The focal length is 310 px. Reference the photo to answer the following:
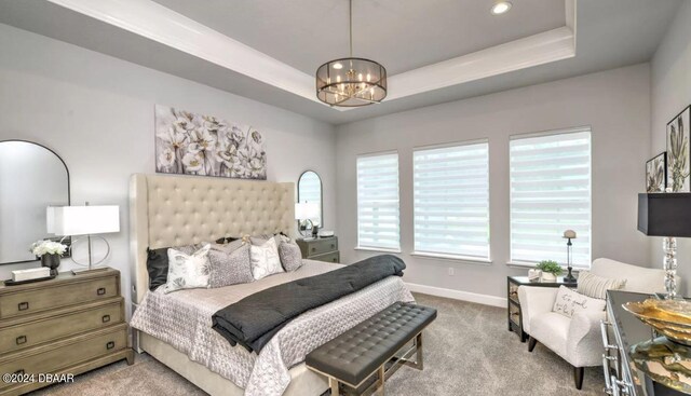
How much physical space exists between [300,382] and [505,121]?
3.94m

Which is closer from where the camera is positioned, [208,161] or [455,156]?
[208,161]

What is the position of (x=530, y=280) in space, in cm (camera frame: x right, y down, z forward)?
(201, 89, 335)

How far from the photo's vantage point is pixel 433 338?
3.28 meters

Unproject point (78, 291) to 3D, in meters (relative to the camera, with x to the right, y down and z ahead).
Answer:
(-2.22, 0.78, 2.57)

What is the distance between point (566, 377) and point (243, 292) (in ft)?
9.12

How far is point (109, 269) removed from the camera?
2.84m

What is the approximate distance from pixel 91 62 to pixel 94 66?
0.04 m

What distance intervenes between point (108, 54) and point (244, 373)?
3210 mm

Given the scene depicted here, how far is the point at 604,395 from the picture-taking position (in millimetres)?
2268

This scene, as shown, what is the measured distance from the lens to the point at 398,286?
3.32 meters

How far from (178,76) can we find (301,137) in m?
2.03

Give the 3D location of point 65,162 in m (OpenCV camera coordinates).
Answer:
(-2.52, -0.32, 2.78)

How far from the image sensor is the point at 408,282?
505 cm

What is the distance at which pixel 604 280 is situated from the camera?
2580 millimetres

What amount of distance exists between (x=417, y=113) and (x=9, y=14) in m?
4.48

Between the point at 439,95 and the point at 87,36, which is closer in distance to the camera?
the point at 87,36

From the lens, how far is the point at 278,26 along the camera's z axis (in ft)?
10.0

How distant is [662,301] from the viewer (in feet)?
5.08

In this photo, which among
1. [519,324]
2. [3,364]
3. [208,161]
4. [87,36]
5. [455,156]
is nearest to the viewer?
[3,364]

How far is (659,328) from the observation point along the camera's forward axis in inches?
49.6

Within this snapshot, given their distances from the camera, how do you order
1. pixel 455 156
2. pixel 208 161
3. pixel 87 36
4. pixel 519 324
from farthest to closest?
pixel 455 156 → pixel 208 161 → pixel 519 324 → pixel 87 36

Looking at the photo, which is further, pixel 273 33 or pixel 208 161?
pixel 208 161
